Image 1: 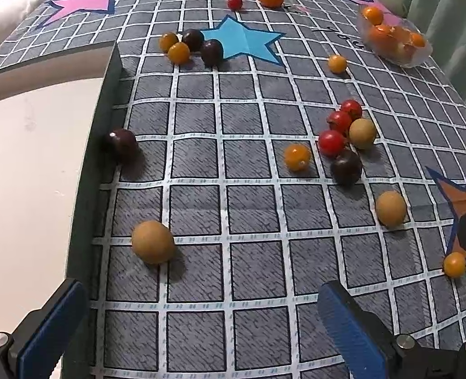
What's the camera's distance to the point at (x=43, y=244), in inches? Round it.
6
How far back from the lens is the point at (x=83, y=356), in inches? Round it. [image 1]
5
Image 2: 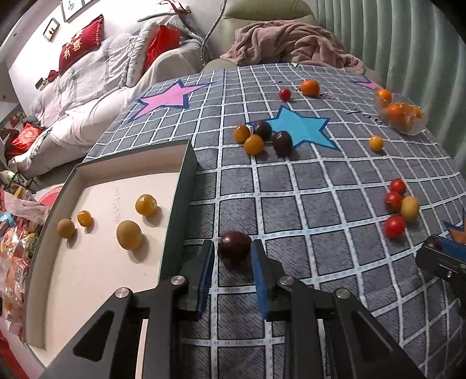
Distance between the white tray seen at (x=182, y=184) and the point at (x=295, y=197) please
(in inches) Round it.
4
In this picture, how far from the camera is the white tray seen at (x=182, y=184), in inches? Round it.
6
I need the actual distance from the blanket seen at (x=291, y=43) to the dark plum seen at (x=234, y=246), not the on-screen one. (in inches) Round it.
39
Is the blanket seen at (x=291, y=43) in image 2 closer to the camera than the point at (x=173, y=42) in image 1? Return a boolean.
False
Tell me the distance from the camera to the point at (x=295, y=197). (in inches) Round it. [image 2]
7
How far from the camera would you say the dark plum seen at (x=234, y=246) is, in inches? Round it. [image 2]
5
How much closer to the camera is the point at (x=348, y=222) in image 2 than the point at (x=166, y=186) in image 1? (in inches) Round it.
2
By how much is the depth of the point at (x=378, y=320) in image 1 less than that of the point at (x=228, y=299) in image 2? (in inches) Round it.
2
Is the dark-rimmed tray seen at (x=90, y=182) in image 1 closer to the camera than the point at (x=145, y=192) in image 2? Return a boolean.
True
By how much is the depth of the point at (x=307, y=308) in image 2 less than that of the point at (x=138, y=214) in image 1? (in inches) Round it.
5
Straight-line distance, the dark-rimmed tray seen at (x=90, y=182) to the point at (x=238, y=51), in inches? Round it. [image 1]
9
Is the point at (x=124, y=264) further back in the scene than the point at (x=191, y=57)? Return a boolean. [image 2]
False
